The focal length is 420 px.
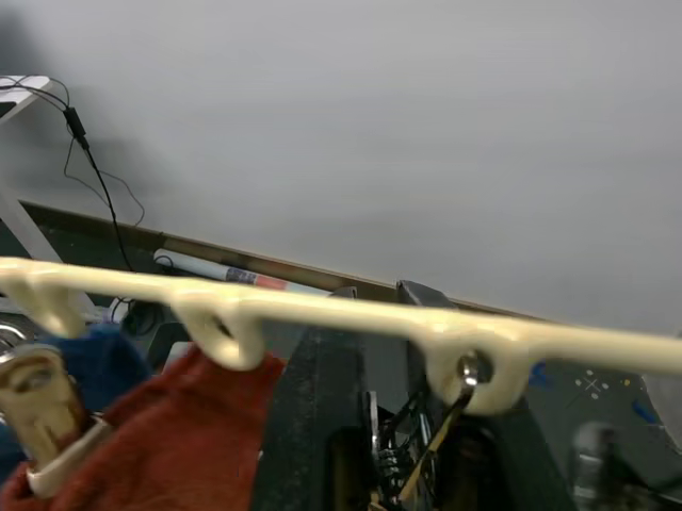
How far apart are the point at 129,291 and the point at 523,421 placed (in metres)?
0.07

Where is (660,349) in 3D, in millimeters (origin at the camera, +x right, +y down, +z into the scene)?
(52, 16, 68)

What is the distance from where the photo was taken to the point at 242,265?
3.965ft

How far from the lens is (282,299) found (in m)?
0.07

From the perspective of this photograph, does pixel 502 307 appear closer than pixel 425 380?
No

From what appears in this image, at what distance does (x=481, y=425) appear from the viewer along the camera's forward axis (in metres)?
0.07

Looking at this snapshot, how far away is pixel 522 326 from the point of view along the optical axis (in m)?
0.07

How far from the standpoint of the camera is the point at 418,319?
0.07 m

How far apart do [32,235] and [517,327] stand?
112.1 centimetres

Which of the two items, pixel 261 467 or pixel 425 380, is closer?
pixel 261 467

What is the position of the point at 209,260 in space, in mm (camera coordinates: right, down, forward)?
(-385, 26, 1226)

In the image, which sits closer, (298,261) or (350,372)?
(350,372)

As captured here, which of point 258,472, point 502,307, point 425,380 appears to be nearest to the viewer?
point 258,472

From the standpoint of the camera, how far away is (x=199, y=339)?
0.07 m

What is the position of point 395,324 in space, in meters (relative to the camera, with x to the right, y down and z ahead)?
(0.010, 0.013, 0.074)

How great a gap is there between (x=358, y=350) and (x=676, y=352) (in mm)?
52

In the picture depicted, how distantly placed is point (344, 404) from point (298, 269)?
1070 millimetres

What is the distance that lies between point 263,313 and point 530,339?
4.5 centimetres

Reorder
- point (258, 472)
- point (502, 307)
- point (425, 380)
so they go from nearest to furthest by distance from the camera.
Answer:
1. point (258, 472)
2. point (425, 380)
3. point (502, 307)

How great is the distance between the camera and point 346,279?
42.88 inches

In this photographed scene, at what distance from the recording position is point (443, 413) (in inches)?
2.83

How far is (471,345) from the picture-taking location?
7.0cm

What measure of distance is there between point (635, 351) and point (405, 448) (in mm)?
41
